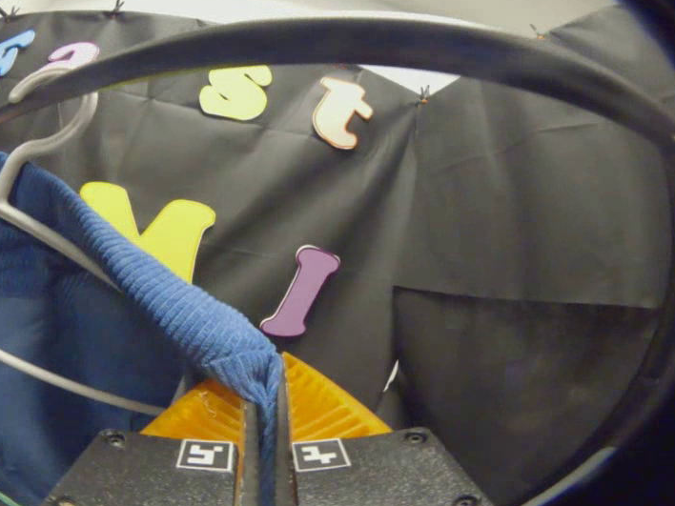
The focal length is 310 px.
- Is pixel (x=203, y=435) nearer than 10 cm to the camera or not?
- Yes
- Checking: how far is pixel (x=235, y=73) from my camera right now? No need to be exact.
- Approximately 68 cm.
- What is the distance between the camera and pixel (x=307, y=199)? No need to be exact.
- Looks like 79 cm.
- Between pixel (x=490, y=242) and pixel (x=459, y=429), how far is it? No need to be exact.
- Best guess: 49 cm.
- How far does pixel (x=265, y=153) sit from pixel (x=203, y=435)? No need to be exact.
- Around 76 cm, point to point.
- Measure the straight-line distance from pixel (x=307, y=199) to pixel (x=155, y=205). No need to be exact.
- 38 cm
- nearer the camera? pixel (x=265, y=153) or pixel (x=459, y=429)
- Pixel (x=459, y=429) is nearer.
- What's the distance from my viewpoint to pixel (x=490, y=242)? No need to be exact.
- It's roughly 66 cm from the lens.
